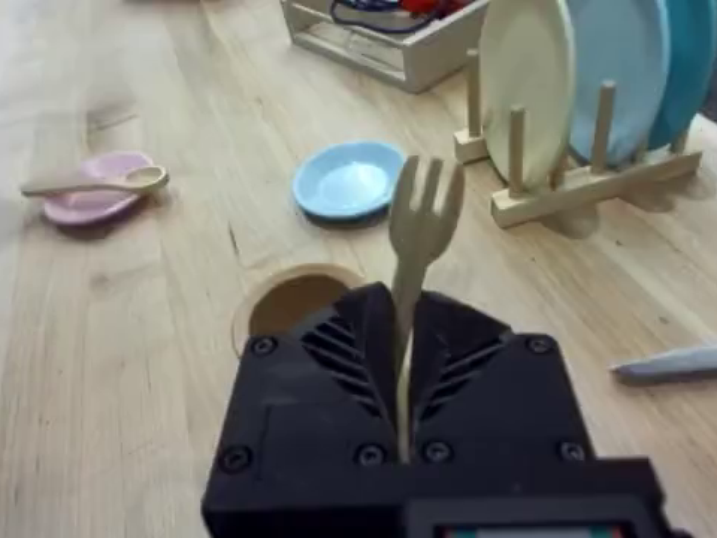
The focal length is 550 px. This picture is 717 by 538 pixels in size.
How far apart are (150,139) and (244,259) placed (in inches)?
7.48

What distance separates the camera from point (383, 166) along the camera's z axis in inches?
14.44

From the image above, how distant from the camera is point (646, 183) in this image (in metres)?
0.311

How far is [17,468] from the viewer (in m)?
0.267

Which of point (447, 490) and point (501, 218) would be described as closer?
point (447, 490)

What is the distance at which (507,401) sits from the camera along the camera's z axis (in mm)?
122

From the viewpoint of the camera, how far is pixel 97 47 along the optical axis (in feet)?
2.077

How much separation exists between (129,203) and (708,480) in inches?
14.38

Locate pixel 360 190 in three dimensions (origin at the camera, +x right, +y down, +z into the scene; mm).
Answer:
(2, -51, 356)

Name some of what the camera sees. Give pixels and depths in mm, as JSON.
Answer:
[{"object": "pink plate", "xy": [82, 206], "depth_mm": 398}, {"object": "wooden fork", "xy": [421, 224], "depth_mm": 188}, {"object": "tan container", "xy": [295, 301], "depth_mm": 236}, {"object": "spoon", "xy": [100, 184], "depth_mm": 392}]

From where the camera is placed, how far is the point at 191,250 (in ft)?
1.160

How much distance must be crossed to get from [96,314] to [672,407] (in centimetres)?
30.5

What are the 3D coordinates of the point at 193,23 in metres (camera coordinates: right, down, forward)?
(-0.187, -0.280, 0.632)

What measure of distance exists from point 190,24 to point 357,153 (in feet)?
1.233

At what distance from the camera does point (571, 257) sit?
287 millimetres

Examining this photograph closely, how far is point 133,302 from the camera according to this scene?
1.082 ft

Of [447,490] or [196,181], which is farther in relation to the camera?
[196,181]

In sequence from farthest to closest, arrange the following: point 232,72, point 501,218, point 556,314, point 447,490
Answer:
point 232,72 → point 501,218 → point 556,314 → point 447,490
